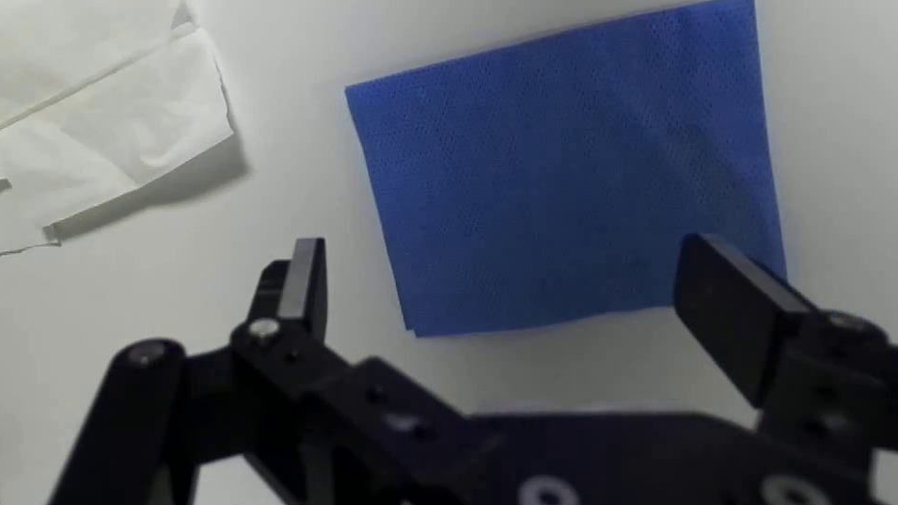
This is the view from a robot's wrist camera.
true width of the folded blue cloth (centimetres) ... 25
